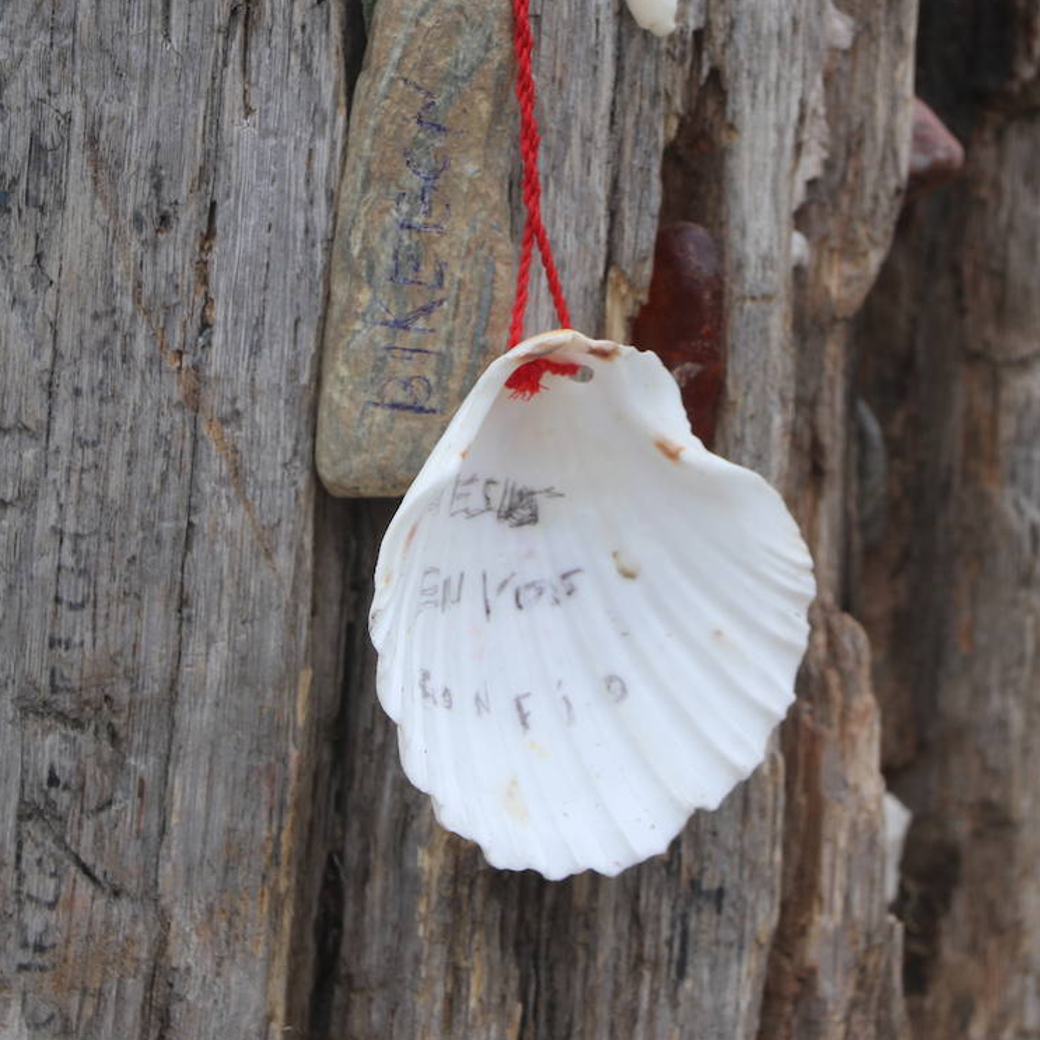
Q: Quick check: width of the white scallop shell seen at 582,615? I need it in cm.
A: About 6.7cm.
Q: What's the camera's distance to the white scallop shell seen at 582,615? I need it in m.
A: About 0.300m.
